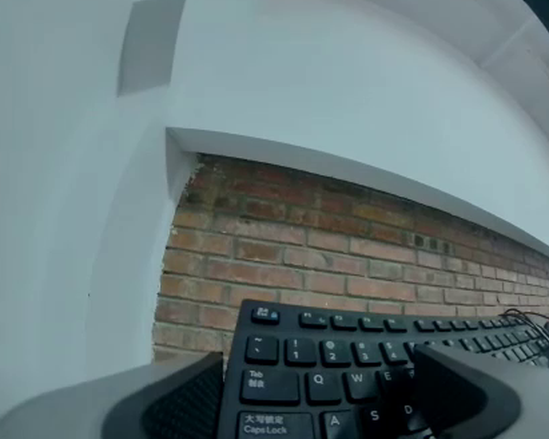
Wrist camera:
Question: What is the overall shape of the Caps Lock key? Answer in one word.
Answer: Rectangular

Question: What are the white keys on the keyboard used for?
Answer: The keys are black, not white.

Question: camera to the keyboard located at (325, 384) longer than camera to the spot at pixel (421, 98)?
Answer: no

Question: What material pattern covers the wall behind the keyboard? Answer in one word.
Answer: Brick

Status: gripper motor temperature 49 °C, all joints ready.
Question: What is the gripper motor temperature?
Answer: 49 °C

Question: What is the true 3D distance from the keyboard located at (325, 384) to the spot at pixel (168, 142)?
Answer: A string stretched from the keyboard located at (325, 384) to the spot at pixel (168, 142) would measure 0.548 m.

